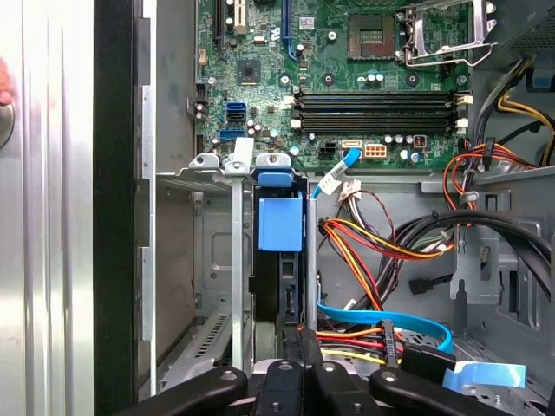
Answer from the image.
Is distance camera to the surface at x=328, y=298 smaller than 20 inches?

yep

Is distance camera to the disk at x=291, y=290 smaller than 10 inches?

yep

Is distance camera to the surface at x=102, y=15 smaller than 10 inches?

yep

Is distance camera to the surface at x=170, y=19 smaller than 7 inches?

nope

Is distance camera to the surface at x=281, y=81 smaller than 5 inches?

nope

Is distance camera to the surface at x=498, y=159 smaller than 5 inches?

nope

